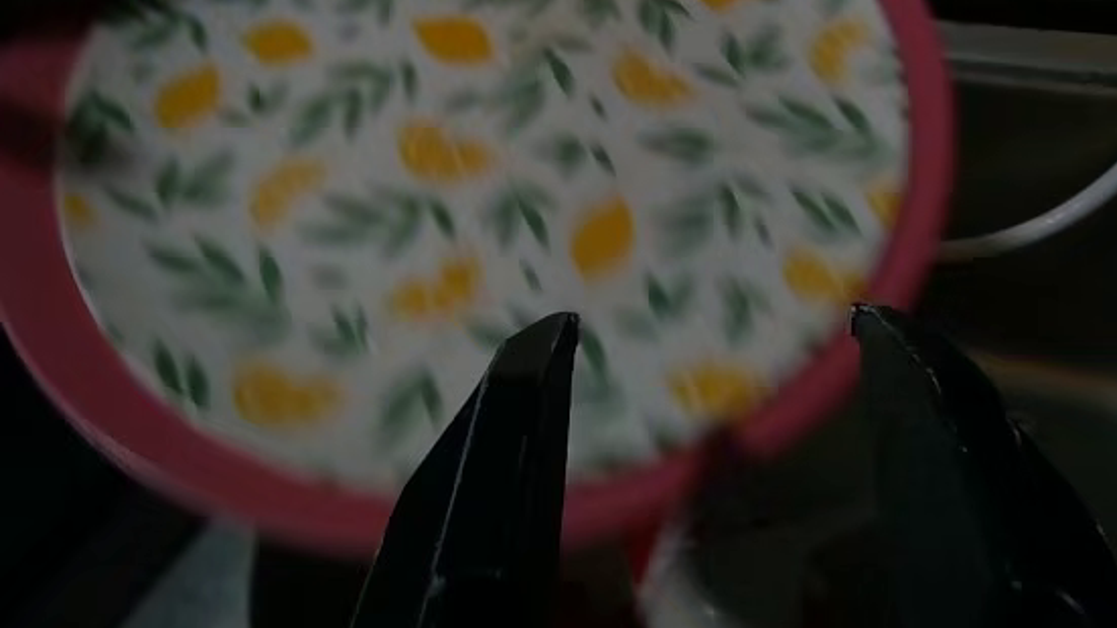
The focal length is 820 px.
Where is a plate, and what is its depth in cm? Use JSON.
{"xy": [538, 41], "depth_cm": 21.8}
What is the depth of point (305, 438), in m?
0.16
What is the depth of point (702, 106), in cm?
20.8
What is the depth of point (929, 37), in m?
0.21
